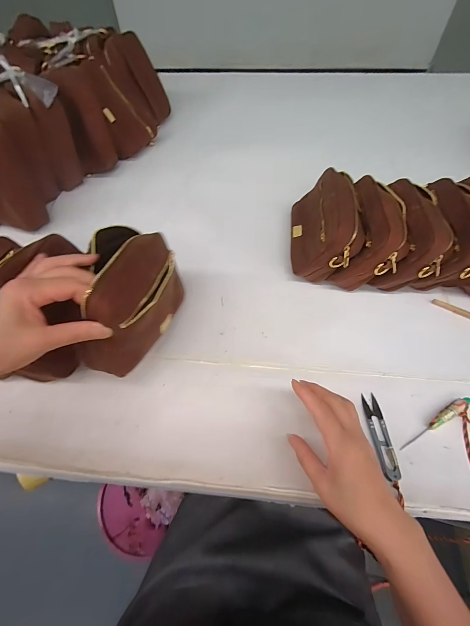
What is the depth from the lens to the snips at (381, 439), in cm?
36.2
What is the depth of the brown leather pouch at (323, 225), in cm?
50.2
